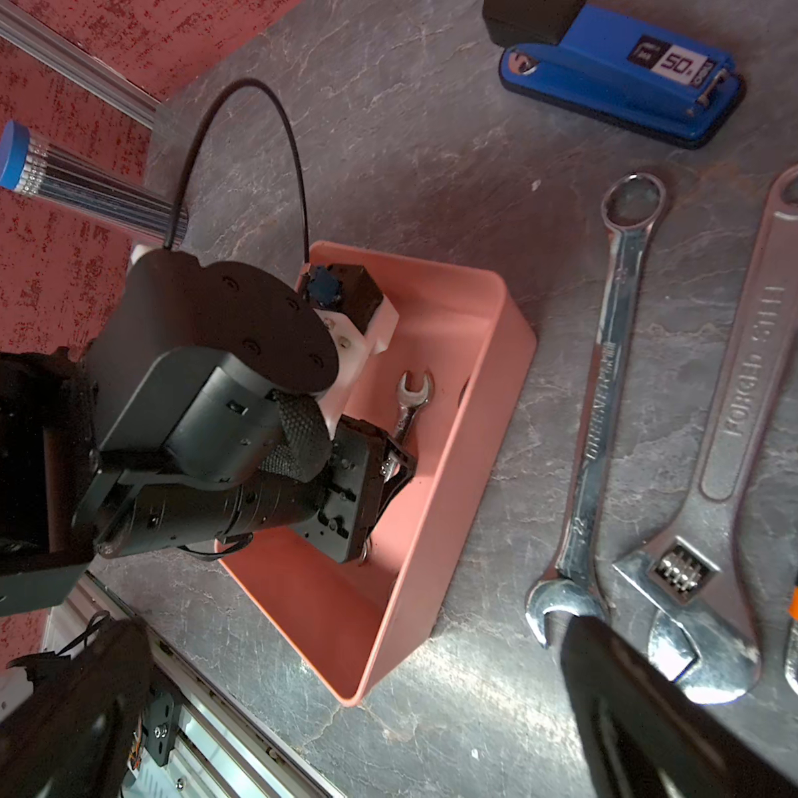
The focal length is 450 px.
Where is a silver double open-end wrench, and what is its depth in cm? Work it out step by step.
Position in the image: (566, 591)
Opposite edges: (567, 612), (627, 176)
Apparent span = √((627 − 567)² + (612 − 176)²) = 440 px
Physical span ≈ 24.3 cm
Depth = focal length × physical span ÷ apparent span = 450 × 24.3 ÷ 440 = 24.9 cm
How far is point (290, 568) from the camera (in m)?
0.344
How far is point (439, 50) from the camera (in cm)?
37.8
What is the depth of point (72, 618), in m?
0.672
